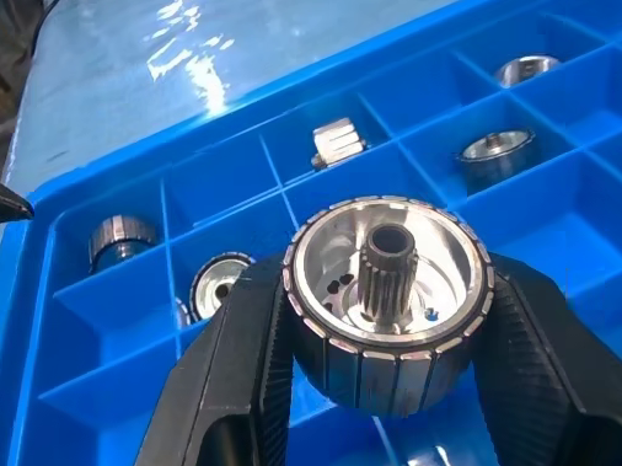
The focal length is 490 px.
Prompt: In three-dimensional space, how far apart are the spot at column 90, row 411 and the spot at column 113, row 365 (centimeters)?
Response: roughly 2 cm

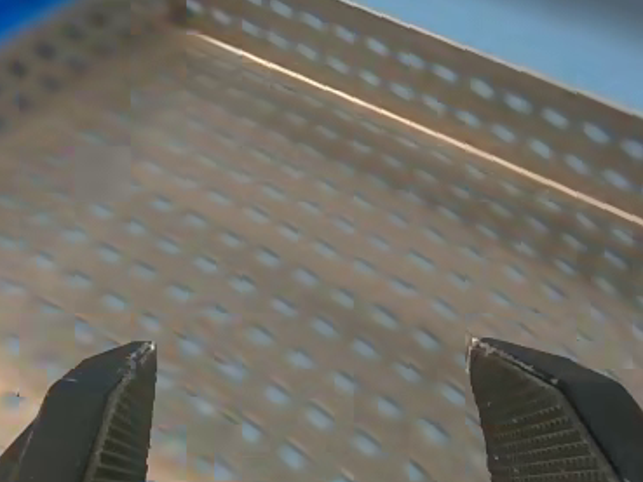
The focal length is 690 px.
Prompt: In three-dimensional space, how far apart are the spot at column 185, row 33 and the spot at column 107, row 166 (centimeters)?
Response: roughly 10 cm

